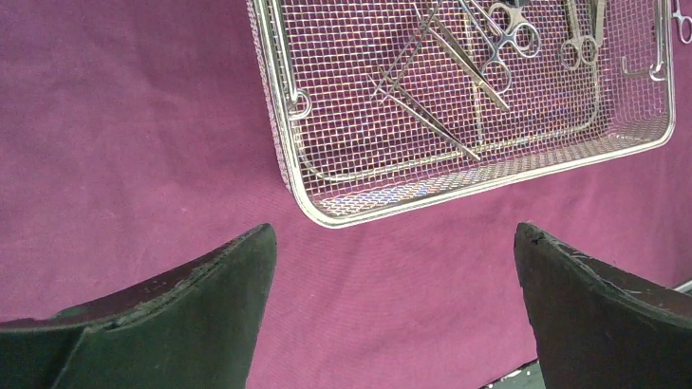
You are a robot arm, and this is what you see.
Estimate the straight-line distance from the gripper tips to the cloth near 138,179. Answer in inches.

7.3 in

